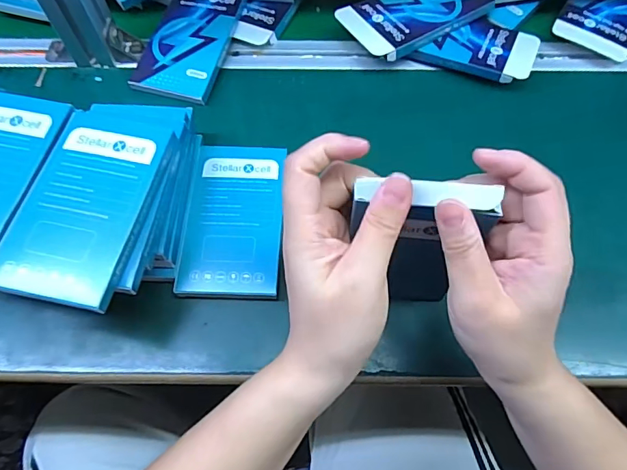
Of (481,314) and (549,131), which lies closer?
(481,314)

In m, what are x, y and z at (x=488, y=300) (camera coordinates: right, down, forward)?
(0.091, 0.033, 0.239)

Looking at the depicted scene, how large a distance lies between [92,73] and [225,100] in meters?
0.145

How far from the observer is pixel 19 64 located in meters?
0.440

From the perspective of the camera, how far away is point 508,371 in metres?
0.252

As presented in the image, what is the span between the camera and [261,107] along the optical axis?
17.42 inches

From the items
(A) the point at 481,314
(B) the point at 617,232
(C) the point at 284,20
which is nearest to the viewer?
(A) the point at 481,314

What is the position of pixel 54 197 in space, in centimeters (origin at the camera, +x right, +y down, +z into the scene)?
(-17.4, -2.6, 30.6)

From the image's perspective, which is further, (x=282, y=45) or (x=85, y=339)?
(x=282, y=45)

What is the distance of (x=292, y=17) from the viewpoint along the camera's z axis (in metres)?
0.490

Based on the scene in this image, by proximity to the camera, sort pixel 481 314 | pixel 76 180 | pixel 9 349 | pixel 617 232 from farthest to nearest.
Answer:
pixel 617 232 > pixel 9 349 > pixel 76 180 > pixel 481 314

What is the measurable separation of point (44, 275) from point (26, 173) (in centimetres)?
7.9

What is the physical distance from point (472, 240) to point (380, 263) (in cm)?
4.9

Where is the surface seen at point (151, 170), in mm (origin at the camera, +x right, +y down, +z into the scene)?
(-112, -45, 314)

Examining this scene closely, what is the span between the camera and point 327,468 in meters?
0.547

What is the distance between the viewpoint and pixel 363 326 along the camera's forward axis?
23.6 cm

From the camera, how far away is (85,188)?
309mm

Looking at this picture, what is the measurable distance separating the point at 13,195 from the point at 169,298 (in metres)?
0.129

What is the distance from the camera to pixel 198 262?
356mm

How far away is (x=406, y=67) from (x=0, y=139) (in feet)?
1.192

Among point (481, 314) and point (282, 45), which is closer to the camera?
point (481, 314)

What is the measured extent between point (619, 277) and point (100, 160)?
40.4 centimetres

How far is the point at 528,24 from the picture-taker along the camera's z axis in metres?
0.466
